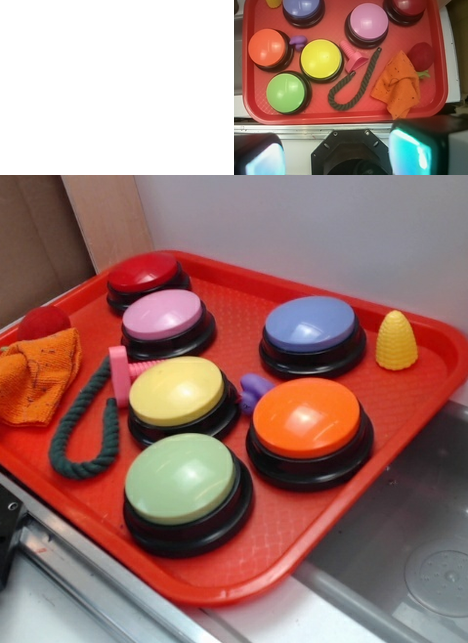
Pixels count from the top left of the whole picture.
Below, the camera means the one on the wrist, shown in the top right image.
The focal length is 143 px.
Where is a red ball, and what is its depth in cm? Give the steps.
Location: (421, 56)
Endpoints: (415, 44), (429, 67)
Apparent size = √((429 - 415)² + (67 - 44)²) = 27 px
Physical size ≈ 5.0 cm
Depth = focal length · physical size / apparent size = 143 · 5.0 / 27 = 26.5 cm
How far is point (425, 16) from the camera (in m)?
0.294
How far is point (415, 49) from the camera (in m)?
0.259
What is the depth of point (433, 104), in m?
0.283
